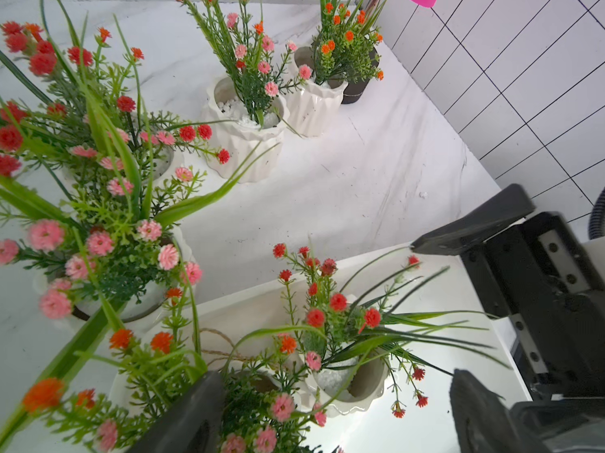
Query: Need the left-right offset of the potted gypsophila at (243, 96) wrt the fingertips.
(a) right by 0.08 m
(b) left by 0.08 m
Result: b
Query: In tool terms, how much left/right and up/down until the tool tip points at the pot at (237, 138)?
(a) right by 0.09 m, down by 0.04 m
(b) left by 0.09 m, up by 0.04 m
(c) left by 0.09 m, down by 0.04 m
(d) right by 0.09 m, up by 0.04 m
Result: b
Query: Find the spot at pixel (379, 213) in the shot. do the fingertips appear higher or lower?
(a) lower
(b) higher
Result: a
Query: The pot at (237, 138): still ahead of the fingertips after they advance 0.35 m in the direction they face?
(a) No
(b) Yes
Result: a
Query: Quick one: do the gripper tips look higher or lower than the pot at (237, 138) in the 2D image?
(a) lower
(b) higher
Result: a
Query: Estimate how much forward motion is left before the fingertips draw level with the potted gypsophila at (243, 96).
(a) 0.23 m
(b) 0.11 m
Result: a
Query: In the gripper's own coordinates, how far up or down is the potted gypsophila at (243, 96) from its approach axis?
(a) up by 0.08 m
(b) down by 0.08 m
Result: a
